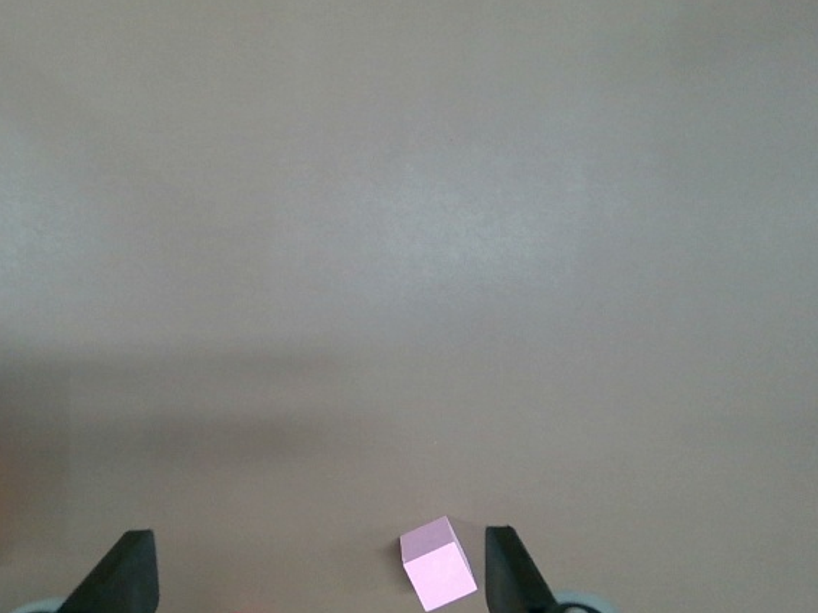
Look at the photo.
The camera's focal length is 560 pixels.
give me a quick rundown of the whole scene A mostly bare, grey-beige surface with soft light reflections and some blurry shadowing on the left. Near the bottom, a small pink cube sits between two dark gripper fingers, closer to the right one.
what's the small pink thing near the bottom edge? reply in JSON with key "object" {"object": "cube"}
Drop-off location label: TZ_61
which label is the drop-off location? It's TZ_61.
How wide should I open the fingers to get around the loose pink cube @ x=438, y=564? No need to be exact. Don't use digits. Sixty-four millimetres
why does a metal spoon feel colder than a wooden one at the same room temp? Metal conducts heat away from your hand faster than wood does.
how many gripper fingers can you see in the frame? Two gripper fingers are visible.
